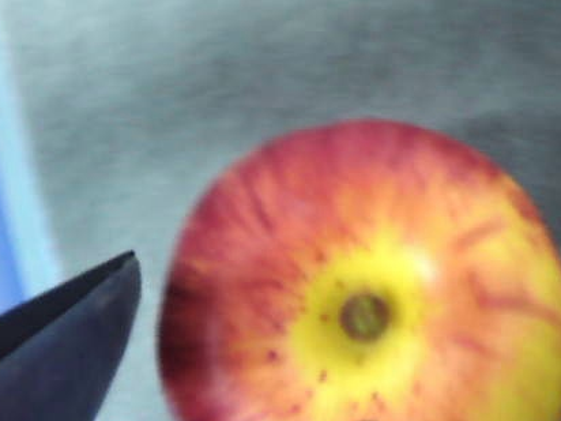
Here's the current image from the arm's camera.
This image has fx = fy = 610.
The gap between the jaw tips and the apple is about 3.9 cm.
